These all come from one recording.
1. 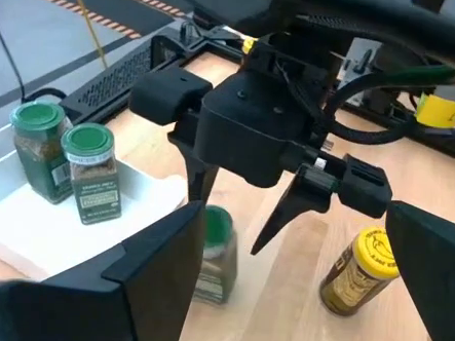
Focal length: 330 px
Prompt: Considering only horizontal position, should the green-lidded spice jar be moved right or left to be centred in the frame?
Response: right

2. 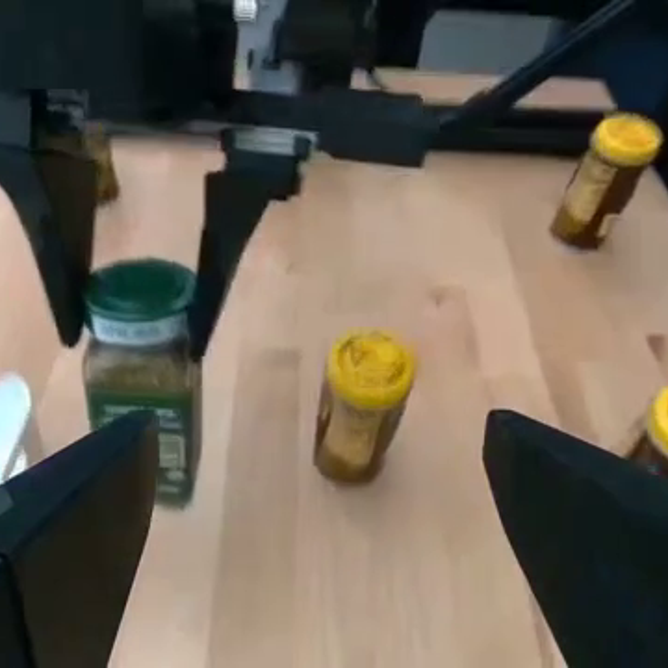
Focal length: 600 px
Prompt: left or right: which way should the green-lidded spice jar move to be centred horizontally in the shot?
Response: right

